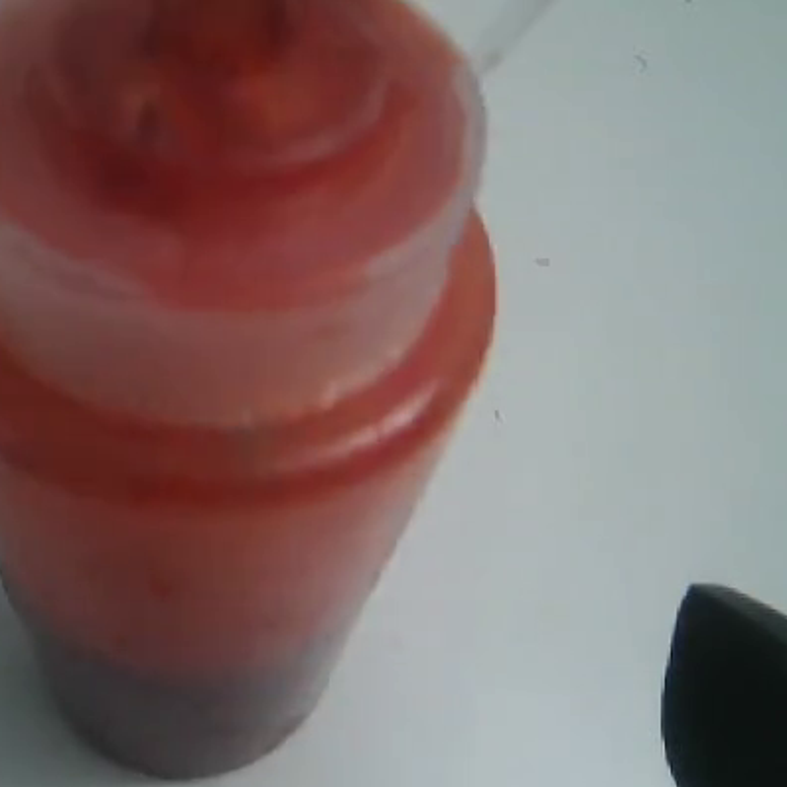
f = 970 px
Taken left-right from the claw, the bottle near <200, 271> is located 0.6 cm left.
